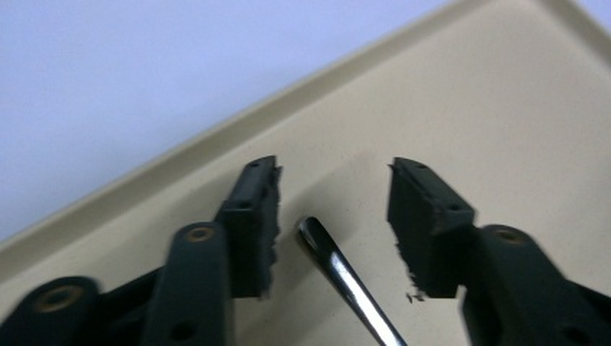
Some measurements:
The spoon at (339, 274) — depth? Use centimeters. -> 12.1 cm
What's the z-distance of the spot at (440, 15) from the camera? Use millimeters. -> 175 mm
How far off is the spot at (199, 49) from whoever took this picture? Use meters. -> 0.149 m
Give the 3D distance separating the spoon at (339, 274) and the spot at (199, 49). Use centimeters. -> 12.0 cm
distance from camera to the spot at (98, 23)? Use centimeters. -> 14.3 cm
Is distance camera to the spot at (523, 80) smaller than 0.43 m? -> Yes
